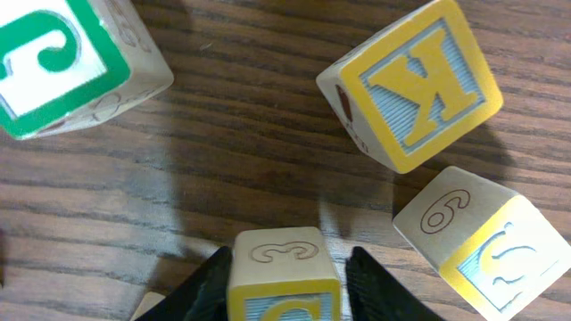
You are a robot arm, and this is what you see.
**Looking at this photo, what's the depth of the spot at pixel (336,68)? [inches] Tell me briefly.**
It's 2.8 inches away.

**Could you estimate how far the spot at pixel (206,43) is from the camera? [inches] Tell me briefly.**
It's 3.4 inches away.

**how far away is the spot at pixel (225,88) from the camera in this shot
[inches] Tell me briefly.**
Estimated at 3.6 inches.

